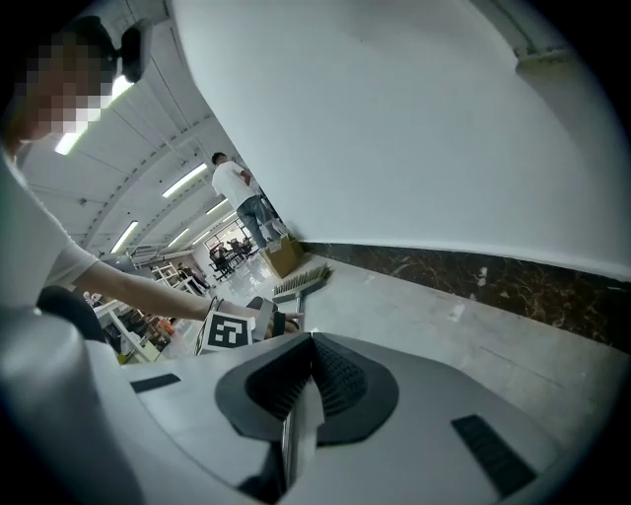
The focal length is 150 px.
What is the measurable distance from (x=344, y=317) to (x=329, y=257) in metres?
0.423

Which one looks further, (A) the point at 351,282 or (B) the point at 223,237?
(B) the point at 223,237

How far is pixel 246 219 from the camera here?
1.875 meters

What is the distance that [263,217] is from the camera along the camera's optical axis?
1.846m

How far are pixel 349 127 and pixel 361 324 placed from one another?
44.2 centimetres

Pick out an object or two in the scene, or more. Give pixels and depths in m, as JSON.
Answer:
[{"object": "person", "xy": [242, 202], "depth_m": 1.761}]

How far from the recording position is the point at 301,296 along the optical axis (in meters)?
0.573

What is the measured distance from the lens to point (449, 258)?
8.71 inches

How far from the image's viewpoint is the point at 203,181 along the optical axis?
348.4 cm

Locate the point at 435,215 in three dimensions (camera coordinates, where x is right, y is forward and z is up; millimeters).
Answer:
(223, 225, 76)

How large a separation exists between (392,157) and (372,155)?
50mm

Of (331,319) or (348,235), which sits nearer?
(331,319)

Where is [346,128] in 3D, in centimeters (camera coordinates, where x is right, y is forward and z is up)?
(7.2, 26.3, 27.9)

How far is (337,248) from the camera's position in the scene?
0.619 metres

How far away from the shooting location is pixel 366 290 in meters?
0.417

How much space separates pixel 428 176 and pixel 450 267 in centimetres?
17.3

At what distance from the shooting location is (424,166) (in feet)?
0.624

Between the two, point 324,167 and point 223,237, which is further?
point 223,237
